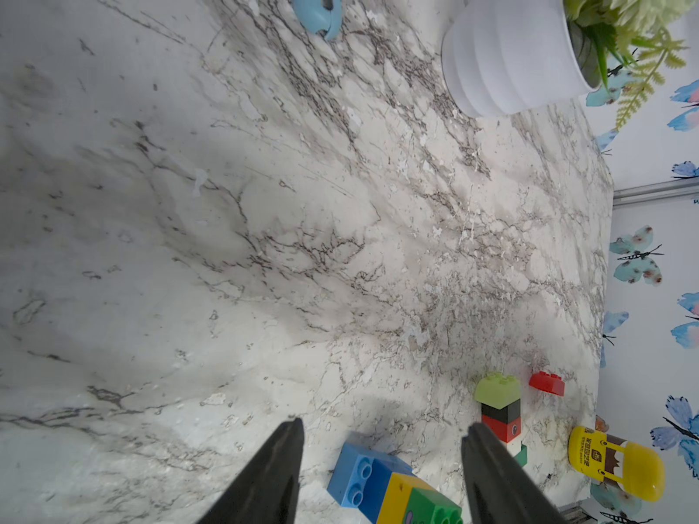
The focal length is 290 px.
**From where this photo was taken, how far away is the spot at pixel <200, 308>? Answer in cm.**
17.4 centimeters

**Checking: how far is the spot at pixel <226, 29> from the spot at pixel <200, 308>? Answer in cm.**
15.5 centimeters

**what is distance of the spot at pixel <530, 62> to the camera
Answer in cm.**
23.1 centimeters

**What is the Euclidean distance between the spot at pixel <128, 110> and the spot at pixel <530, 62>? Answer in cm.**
28.1 centimeters

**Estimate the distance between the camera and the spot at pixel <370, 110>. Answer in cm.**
24.6 centimeters

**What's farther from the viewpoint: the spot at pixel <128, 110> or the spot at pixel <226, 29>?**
the spot at pixel <226, 29>

